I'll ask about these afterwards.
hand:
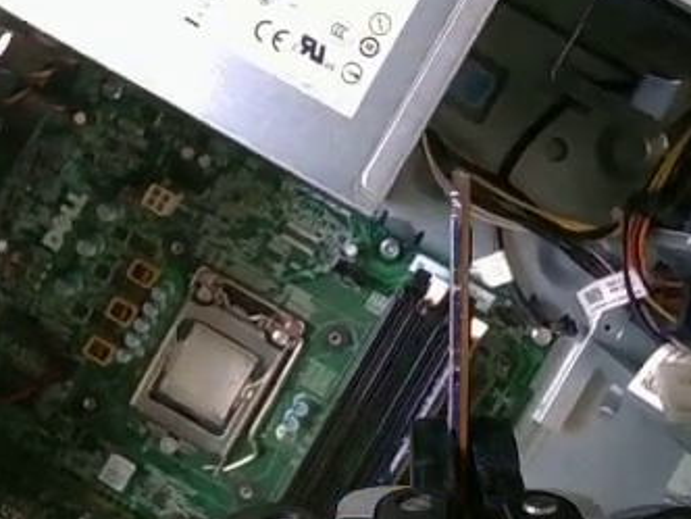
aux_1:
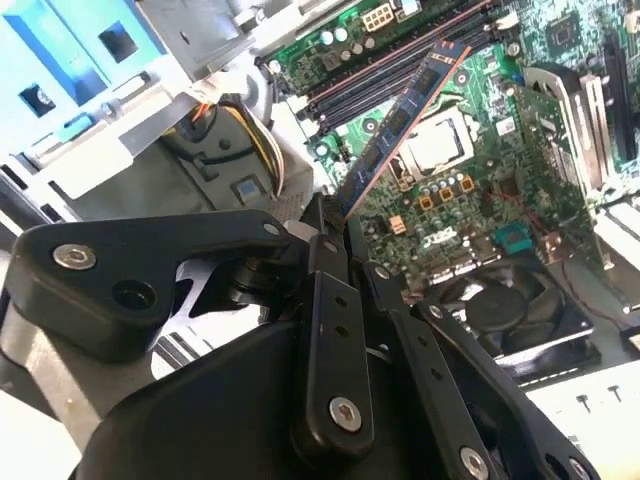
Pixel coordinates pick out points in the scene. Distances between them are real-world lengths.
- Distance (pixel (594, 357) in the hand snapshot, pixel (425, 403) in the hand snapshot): 76 millimetres.
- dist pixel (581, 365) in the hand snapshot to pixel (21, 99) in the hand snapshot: 246 millimetres.
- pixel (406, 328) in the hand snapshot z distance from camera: 338 millimetres.
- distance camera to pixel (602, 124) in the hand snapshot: 341 millimetres.
